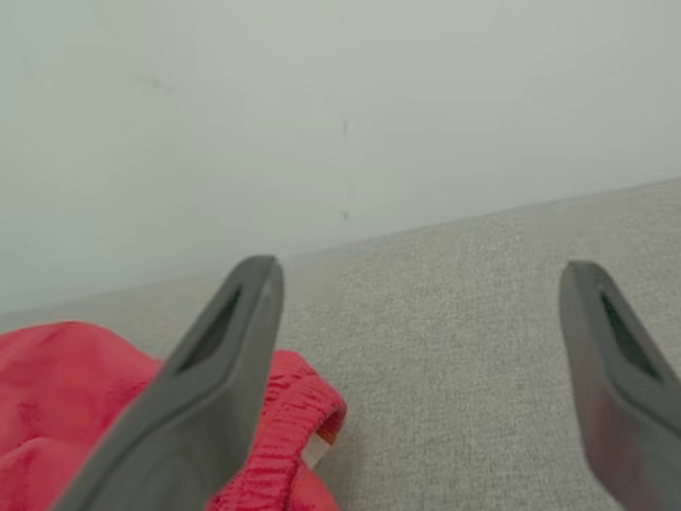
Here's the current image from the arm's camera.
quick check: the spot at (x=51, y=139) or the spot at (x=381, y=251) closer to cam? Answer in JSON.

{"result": "spot at (x=381, y=251)"}

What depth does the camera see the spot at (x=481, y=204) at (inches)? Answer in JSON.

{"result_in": 26.5}

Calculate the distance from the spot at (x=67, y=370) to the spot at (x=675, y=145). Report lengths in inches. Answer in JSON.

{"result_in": 21.4}

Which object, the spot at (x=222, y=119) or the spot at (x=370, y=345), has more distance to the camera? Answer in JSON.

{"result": "spot at (x=222, y=119)"}

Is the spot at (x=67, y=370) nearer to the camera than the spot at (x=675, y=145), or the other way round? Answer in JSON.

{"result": "spot at (x=67, y=370)"}

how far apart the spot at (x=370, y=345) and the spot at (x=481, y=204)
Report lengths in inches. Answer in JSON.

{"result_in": 15.3}

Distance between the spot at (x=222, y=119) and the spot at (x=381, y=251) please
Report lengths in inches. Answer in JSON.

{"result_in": 12.6}

